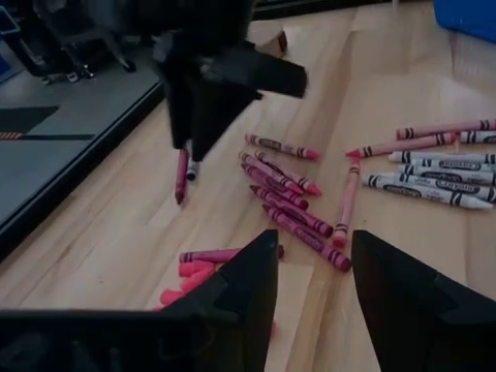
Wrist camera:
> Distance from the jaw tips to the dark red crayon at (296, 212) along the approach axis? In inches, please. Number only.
5.5
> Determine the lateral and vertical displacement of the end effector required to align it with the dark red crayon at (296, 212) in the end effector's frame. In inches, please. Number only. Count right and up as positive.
(-0.2, -1.9)
